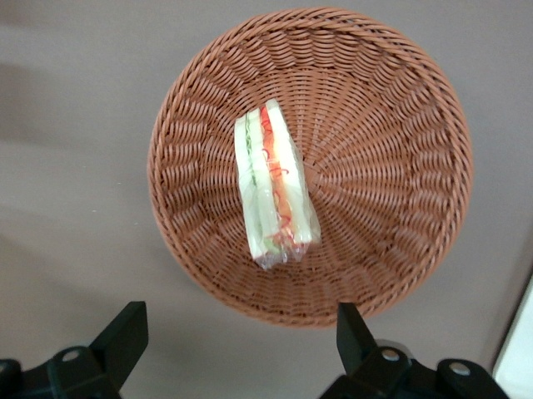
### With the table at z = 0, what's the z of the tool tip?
199mm

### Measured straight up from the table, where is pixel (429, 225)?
45mm

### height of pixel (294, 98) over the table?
15mm

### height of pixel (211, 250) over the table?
29mm

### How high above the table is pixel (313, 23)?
58mm

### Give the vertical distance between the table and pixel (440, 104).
61mm

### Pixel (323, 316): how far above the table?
54mm

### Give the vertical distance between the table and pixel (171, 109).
56mm

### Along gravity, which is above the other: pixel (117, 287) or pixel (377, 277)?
pixel (377, 277)

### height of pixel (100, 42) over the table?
0mm

